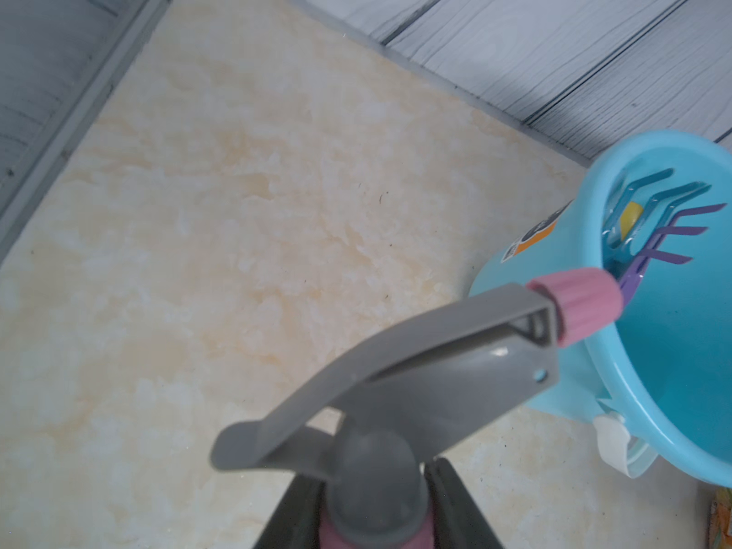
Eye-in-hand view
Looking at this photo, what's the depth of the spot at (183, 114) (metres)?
0.316 metres
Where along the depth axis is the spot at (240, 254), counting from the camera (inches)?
11.7 inches
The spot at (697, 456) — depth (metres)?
0.156 metres
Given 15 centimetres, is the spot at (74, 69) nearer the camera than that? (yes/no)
no
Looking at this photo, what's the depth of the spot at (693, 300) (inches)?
10.1 inches
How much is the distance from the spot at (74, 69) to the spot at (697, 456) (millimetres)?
557 millimetres
